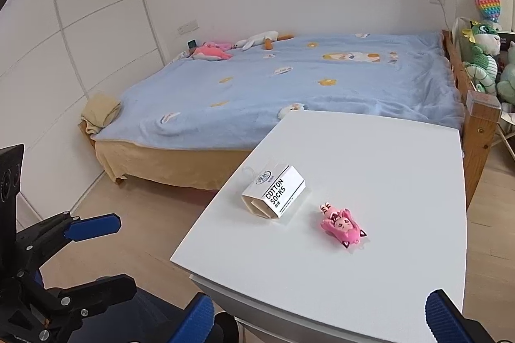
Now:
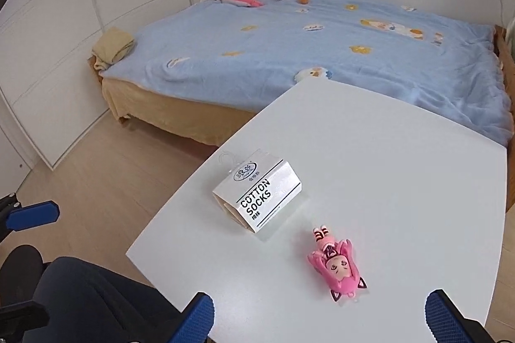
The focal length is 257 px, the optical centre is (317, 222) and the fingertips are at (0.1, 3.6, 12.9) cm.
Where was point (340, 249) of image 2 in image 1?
[342, 214]
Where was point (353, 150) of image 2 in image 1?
[337, 155]
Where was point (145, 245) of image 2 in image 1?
[188, 247]
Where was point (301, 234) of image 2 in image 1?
[312, 214]
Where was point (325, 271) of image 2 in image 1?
[335, 229]
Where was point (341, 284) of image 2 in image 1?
[348, 234]
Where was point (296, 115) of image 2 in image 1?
[288, 140]
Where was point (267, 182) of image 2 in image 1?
[281, 180]
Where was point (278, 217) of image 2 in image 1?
[293, 207]
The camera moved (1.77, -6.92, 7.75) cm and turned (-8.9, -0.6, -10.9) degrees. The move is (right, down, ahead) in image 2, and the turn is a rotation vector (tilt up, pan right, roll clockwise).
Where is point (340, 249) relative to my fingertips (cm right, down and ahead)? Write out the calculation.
Same point in image 1: (342, 214)
Lens distortion: small
Without the rotation = (342, 214) rotated by (8.9, 0.6, 10.9) degrees = (350, 179)
Parallax in y = 179 − 249 = -70 px
Pixels from centre = 179 − 222 = -43 px
Depth = (focal length × move down − pixels from centre × move ahead) / parallax = (257 × (-6.92) − (-43) × 7.75) / (-70) = (-1778.44 − (-333.25)) / (-70) = -1445.19 / (-70) = 20.6 cm
Right of the camera = (x − centre x) × depth / focal length = (340 − 317) × 20.6 / 257 = 1.8 cm
Down from the camera = (y − centre y) × depth / focal length = (249 − 222) × 20.6 / 257 = 2.2 cm
From the fingertips = (right, down, depth) − fingertips = (1.8, 2.2, 20.6) − (0.1, 3.6, 12.9) = (1.7, -1.4, 7.7) cm
Between the fingers? no
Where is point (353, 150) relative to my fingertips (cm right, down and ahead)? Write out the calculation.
Same point in image 1: (337, 155)
Lens distortion: small
Without the rotation = (337, 155) rotated by (8.9, 0.6, 10.9) degrees = (358, 116)
Parallax in y = 116 − 150 = -34 px
Pixels from centre = 116 − 222 = -106 px
Depth = (focal length × move down − pixels from centre × move ahead) / parallax = (257 × (-6.92) − (-106) × 7.75) / (-34) = (-1778.44 − (-821.5)) / (-34) = -956.94 / (-34) = 28.1 cm
Right of the camera ≈ 4.0 cm
Down from the camera ≈ -8.2 cm
From the fingertips = (right, down, depth) − fingertips = (4.0, -8.2, 28.1) − (0.1, 3.6, 12.9) = (3.9, -11.8, 15.2) cm
Between the fingers? no
